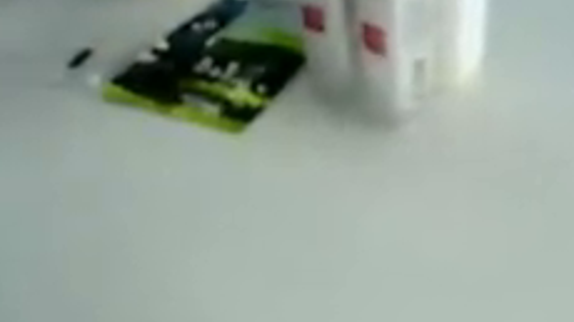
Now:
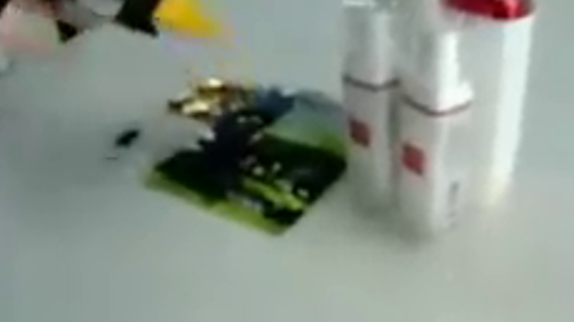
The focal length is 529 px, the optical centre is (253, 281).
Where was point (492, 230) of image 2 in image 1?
[466, 111]
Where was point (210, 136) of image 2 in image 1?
[164, 45]
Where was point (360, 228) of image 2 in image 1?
[323, 117]
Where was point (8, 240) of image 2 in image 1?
out of view
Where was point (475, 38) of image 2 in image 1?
out of view
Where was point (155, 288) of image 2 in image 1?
[115, 200]
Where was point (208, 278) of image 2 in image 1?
[168, 184]
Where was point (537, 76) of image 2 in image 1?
out of view
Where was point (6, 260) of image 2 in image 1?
out of view
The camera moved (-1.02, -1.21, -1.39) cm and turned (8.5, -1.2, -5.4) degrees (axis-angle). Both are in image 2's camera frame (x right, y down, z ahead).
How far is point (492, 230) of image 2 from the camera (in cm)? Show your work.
Match in image 1: (466, 111)
Lens distortion: too large to triangulate
Depth ≈ 27.4 cm
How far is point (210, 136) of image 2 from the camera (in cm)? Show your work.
Match in image 1: (164, 45)
Lens distortion: too large to triangulate
Depth ≈ 37.7 cm
